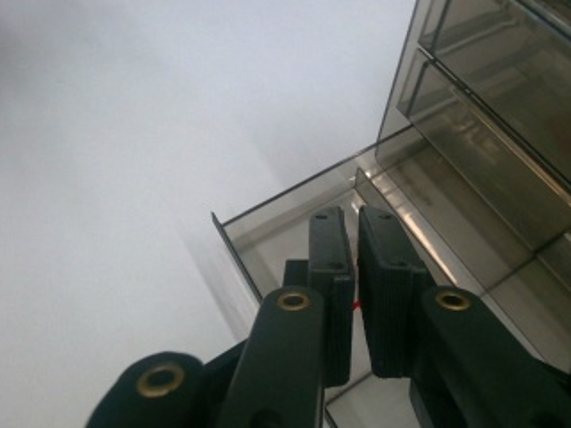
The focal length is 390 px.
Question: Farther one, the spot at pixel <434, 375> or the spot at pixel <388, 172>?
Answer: The spot at pixel <388, 172>

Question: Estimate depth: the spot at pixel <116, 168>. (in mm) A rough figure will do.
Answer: About 197 mm

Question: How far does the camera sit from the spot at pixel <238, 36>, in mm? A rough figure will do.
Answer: About 244 mm

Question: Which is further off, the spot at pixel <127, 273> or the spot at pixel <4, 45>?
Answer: The spot at pixel <4, 45>

